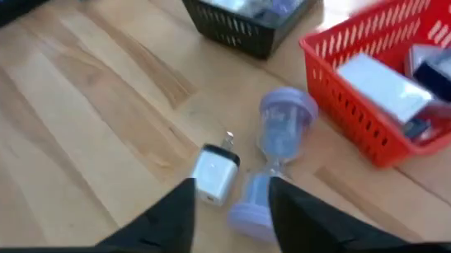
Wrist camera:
Input: Camera distance of the small white plug-in charger block @ (215, 175)?
Output: 183 millimeters.
Input: Which way, and how far, should the hand shift sideways to be centered on the small white plug-in charger block @ (215, 175)?
Output: Left 8 millimeters.
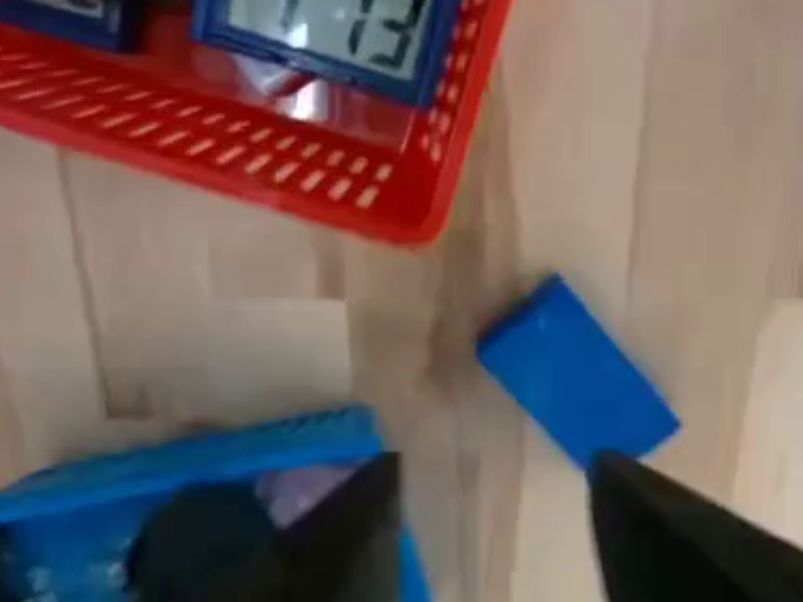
Input: Camera distance of the flat blue block @ (577, 380)?
Output: 222 millimeters.
Input: Which way, and how far, should the hand shift sideways to be centered on the flat blue block @ (577, 380)?
Output: Right 31 millimeters.
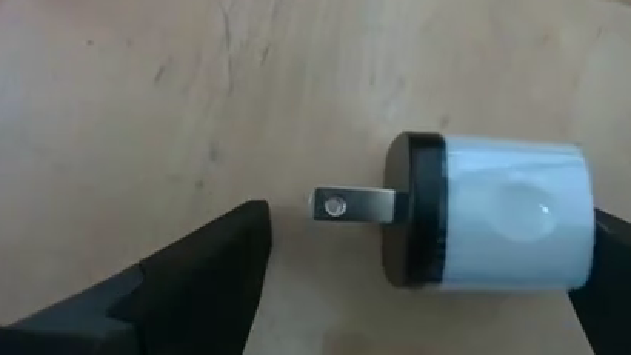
Input: Camera distance of the plug adapter @ (490, 232)?
Output: 89 millimeters.
Input: Which way, and how far, should the hand shift sideways to be centered on the plug adapter @ (490, 232)?
Output: Right 12 millimeters.
